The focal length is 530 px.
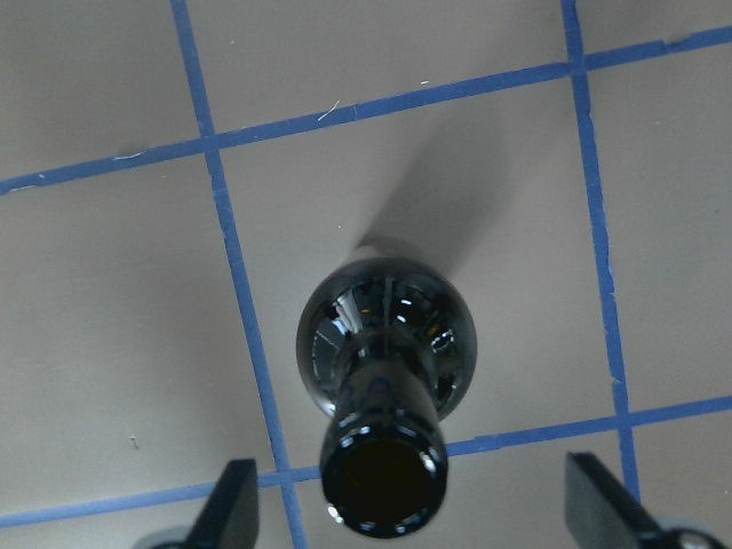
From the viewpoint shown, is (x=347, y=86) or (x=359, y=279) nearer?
(x=359, y=279)

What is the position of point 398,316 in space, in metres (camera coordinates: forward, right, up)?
(0.188, 0.009, -0.016)

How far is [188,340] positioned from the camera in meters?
0.368

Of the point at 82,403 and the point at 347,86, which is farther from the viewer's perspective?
the point at 82,403

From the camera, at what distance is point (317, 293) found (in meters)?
0.214

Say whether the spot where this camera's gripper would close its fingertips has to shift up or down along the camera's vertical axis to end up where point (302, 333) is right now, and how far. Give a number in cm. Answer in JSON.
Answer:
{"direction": "up", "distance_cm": 3.5}

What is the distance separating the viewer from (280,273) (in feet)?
1.177

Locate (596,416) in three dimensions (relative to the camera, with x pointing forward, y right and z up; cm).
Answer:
(36.4, 15.4, -10.1)

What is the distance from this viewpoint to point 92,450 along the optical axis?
1.257ft

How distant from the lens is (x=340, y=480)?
4.68 inches

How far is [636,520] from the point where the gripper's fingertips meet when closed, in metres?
0.066

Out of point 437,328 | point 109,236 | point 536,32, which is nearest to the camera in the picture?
point 437,328

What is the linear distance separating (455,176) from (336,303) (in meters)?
0.177

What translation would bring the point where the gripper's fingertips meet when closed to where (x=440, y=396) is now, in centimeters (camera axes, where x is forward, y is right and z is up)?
(3.1, 1.4, 1.5)

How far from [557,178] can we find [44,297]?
0.359 meters

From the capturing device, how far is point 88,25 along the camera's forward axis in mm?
339

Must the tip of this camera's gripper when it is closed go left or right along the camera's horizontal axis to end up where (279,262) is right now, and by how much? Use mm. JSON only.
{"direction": "left", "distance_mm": 74}

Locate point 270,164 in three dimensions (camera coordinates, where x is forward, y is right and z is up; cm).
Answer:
(34.8, -6.7, 7.0)

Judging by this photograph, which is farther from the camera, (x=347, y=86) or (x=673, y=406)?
(x=673, y=406)

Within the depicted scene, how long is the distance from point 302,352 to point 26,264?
0.264m

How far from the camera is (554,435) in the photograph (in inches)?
14.47

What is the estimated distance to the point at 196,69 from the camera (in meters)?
0.341

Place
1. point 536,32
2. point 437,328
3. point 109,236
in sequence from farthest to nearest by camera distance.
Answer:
point 109,236
point 536,32
point 437,328

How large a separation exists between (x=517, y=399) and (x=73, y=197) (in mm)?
332

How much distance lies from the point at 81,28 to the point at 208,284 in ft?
0.604

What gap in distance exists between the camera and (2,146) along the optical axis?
35.3cm

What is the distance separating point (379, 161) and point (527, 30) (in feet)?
0.403
